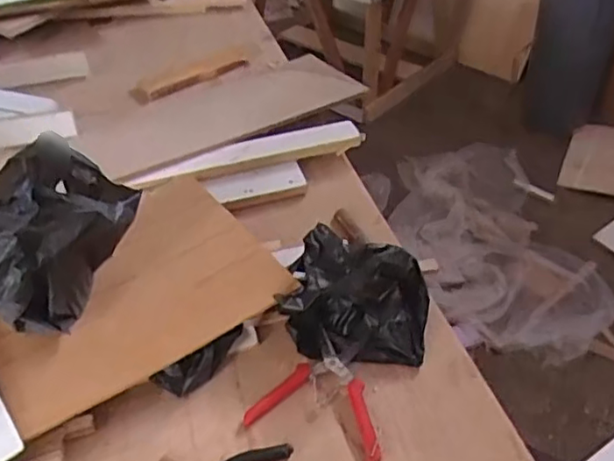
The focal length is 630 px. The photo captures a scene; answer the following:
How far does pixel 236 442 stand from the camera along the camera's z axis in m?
0.702

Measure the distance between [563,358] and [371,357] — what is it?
1.091 metres

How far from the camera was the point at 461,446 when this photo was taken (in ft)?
2.235

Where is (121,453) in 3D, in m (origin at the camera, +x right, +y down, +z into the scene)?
(-0.200, 0.241, 0.682)

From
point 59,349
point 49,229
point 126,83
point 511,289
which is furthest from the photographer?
point 511,289

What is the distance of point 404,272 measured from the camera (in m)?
0.761

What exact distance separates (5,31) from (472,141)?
65.93 inches

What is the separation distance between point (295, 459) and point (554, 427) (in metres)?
1.052

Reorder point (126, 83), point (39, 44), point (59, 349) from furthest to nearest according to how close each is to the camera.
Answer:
point (39, 44) > point (126, 83) > point (59, 349)

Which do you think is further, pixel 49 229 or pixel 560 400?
pixel 560 400

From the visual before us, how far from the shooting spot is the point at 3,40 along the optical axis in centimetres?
138.5

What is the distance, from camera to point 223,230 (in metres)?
0.875

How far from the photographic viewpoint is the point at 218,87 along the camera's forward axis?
4.076 ft

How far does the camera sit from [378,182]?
2.078 meters

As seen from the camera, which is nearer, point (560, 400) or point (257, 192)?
point (257, 192)

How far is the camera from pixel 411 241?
184.9 cm

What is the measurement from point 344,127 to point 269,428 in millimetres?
534

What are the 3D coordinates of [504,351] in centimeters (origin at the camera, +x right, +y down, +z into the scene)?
(52.4, 32.1, 166.3)

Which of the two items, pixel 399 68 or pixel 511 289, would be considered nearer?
pixel 511 289

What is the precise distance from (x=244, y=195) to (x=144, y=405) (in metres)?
0.385

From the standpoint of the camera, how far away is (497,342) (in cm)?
167.8

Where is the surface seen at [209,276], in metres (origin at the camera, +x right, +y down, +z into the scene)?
(-0.127, 0.060, 0.824)

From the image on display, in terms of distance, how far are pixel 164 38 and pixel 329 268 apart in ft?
2.921
